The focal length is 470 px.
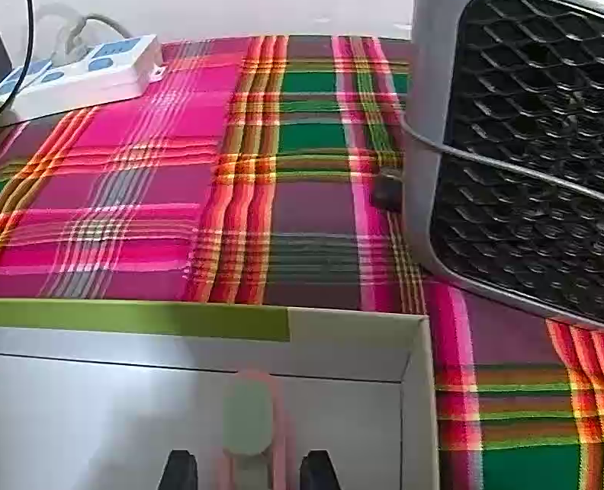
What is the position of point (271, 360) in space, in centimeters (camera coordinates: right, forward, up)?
(-0.9, 14.0, -3.5)

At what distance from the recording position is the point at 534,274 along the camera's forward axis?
0.478ft

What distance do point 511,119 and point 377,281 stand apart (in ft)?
0.276

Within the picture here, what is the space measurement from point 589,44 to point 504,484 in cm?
12.7

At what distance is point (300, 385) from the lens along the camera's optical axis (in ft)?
0.474

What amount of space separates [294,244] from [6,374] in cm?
12.8

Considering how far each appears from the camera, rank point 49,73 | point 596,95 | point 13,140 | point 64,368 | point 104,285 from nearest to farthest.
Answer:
point 596,95 → point 64,368 → point 104,285 → point 13,140 → point 49,73

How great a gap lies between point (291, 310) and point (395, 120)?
186mm

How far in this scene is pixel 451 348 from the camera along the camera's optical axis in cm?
15.7

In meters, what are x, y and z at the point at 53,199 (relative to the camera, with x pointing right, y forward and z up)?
(-0.130, 0.226, 0.030)

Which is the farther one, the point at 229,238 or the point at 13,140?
the point at 13,140

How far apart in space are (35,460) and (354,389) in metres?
0.109

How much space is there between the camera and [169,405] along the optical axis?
14.0cm

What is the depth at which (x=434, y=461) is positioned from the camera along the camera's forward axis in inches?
3.64

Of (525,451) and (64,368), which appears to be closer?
(525,451)

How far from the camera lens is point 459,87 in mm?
122

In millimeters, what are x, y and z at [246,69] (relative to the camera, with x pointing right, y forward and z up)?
(-37, 333, 133)

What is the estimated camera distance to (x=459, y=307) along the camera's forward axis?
0.169 meters

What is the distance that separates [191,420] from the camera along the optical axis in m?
0.136

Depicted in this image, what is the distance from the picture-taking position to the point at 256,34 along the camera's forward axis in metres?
0.419

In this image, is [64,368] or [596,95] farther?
[64,368]

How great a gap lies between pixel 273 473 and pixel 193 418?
1.58 inches

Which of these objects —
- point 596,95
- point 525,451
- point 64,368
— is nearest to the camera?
point 596,95
